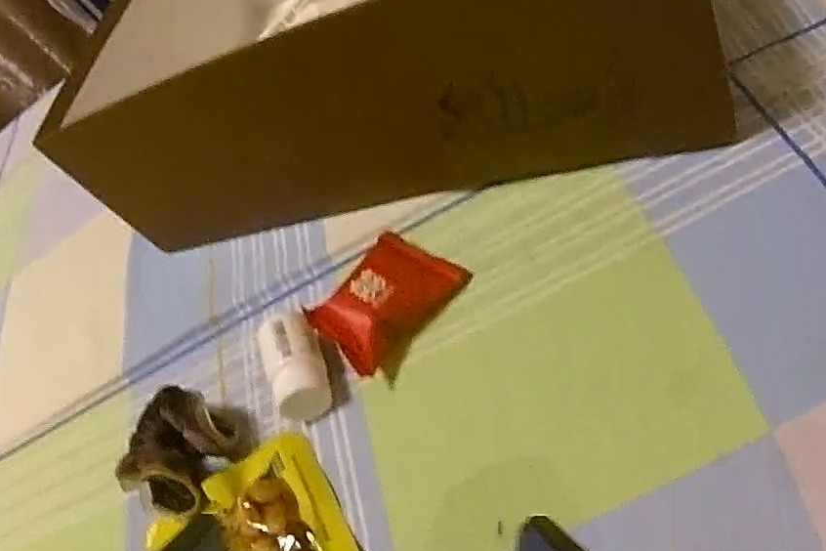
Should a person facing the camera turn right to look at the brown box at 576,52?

No.

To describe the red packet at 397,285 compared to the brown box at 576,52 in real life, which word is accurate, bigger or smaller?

Smaller.

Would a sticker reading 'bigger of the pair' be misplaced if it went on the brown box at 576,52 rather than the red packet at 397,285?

No.

